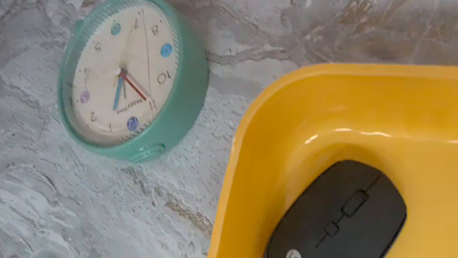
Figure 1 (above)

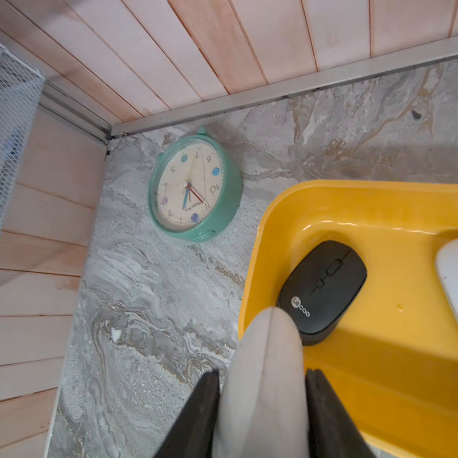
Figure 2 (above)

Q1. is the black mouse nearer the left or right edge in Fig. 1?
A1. Right

